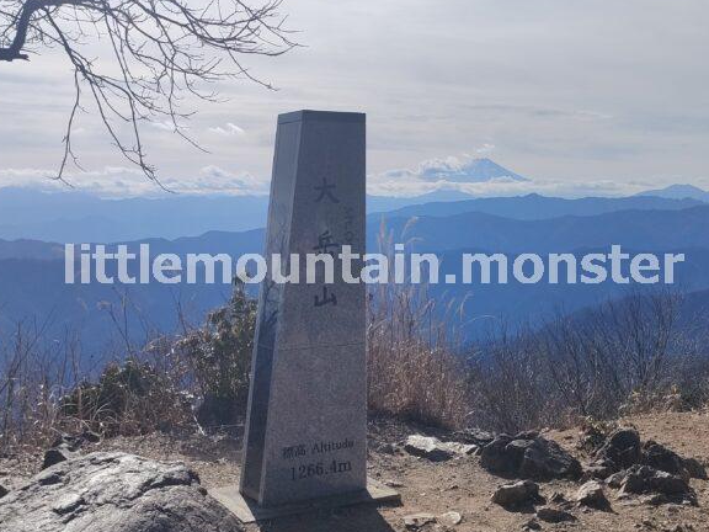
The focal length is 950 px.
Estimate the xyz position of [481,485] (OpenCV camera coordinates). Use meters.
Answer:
(0.80, 1.37, 5.90)

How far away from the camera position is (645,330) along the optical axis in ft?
44.1

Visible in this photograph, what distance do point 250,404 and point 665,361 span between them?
9344 mm

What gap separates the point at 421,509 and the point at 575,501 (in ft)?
2.85

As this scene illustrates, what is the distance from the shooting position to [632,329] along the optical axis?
13482mm

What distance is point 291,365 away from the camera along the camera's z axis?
522 centimetres

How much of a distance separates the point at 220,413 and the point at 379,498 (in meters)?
2.57

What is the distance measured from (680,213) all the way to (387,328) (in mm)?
56409

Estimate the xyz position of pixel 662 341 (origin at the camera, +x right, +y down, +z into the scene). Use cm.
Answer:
(426, 105, 1302)

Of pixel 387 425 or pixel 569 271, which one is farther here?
pixel 569 271

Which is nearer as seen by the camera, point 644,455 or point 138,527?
point 138,527

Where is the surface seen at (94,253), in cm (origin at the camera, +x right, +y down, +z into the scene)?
(-242, -12, 891)

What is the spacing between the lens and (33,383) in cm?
786

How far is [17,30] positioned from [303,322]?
6.74 ft

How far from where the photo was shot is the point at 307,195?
516cm

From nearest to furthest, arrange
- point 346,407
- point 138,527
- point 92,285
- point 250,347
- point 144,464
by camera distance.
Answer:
point 138,527 < point 144,464 < point 346,407 < point 250,347 < point 92,285

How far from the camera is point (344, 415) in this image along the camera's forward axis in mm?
5414

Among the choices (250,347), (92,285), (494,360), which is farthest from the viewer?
(494,360)

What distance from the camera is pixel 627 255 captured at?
12.1 meters

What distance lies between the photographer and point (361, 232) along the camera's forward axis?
5.34 meters

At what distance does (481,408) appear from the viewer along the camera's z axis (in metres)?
12.0

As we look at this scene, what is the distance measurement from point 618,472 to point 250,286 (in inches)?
144

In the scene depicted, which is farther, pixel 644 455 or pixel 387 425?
pixel 387 425
